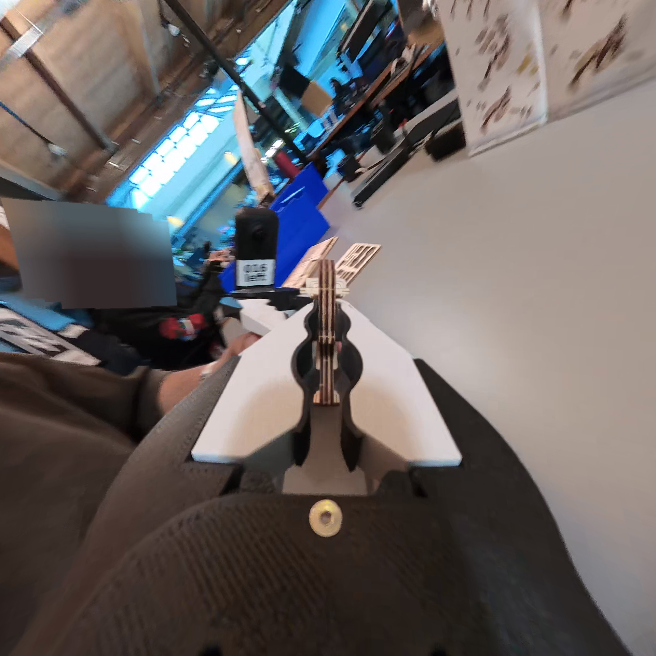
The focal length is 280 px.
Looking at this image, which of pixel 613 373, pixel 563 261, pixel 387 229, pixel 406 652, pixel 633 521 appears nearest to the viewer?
pixel 406 652

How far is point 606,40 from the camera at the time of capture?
0.22 m

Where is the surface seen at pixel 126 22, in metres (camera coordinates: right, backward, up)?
(-2.511, -3.438, 3.817)

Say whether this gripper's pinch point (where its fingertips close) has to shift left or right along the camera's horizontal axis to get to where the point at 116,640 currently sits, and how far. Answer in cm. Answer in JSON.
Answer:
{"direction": "left", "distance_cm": 2.9}

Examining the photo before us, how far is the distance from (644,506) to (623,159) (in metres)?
0.22

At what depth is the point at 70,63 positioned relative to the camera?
3263mm

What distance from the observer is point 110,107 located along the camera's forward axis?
428.8cm

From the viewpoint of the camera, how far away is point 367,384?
0.08 meters

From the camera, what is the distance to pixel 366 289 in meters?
0.34

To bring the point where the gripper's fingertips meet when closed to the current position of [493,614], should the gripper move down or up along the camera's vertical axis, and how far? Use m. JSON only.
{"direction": "down", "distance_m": 0.056}

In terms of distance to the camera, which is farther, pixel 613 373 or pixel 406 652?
pixel 613 373

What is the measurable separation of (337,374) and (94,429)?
0.28 metres

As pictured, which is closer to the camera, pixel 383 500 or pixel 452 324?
pixel 383 500

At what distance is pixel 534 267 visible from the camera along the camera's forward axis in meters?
0.19

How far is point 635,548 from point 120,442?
392mm

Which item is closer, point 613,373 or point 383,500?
point 383,500

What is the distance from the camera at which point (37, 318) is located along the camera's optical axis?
4273 millimetres

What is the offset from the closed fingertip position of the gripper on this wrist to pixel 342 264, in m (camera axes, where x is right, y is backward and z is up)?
(0.024, -0.287, 0.087)

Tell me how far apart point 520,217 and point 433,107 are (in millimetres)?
599

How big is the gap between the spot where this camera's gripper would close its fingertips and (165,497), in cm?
11.3

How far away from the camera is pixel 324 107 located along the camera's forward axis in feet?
8.07

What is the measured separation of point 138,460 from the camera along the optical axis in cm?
6.3

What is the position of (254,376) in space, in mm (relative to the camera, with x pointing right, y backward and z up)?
(-23, -86, -15)

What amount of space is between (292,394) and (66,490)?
0.27 m

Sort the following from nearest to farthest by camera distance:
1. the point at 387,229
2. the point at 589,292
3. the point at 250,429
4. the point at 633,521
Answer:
the point at 250,429, the point at 633,521, the point at 589,292, the point at 387,229

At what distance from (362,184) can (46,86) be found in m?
5.08

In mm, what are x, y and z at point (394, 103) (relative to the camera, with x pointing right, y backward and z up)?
(489, -2016, 1646)
